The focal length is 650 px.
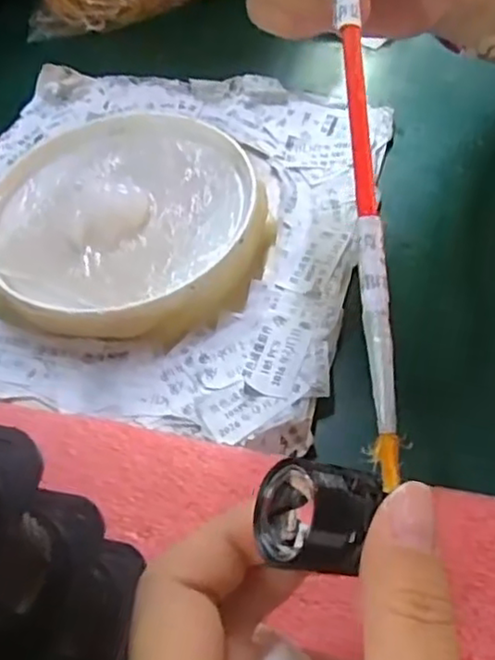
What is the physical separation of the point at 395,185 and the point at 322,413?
0.125 m

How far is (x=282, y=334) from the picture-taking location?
257 mm

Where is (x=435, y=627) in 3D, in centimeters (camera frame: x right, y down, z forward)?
(3.6, 5.6, 12.1)

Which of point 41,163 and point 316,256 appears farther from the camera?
point 41,163

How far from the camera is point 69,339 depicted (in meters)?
0.268

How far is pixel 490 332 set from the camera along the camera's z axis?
0.838 ft

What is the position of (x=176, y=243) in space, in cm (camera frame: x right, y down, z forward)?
(-3.0, -3.7, 28.0)

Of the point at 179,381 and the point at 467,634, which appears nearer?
the point at 467,634

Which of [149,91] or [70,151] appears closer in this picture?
[70,151]

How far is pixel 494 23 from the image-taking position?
0.257 metres

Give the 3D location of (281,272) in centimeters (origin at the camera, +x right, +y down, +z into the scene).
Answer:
(1.5, -2.5, 27.6)

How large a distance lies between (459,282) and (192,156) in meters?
0.136

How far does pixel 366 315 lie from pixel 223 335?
0.113 m

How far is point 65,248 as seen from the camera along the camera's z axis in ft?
0.935

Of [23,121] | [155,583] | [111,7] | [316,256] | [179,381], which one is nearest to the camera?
[155,583]

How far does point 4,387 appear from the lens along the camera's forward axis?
0.864ft

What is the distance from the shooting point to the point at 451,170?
0.996 ft

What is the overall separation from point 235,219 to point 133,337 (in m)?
0.067

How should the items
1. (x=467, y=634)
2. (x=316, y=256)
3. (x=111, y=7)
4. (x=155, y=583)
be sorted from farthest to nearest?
(x=111, y=7) > (x=316, y=256) > (x=467, y=634) > (x=155, y=583)

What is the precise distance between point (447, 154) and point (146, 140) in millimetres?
145

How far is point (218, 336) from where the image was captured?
0.852ft

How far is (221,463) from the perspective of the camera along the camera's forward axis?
0.222 m

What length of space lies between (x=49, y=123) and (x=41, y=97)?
1.8cm
